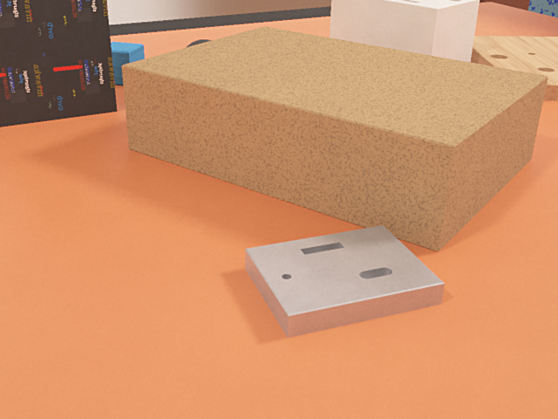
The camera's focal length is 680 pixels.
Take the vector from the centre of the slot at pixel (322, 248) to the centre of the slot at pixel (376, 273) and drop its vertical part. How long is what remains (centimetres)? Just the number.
3.0

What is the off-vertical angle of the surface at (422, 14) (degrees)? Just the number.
0

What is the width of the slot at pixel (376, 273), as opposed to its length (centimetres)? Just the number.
0.6

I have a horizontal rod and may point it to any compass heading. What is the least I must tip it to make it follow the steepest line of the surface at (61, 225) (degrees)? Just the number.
0

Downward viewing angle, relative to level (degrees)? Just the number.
27

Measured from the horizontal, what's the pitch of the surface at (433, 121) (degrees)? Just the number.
0

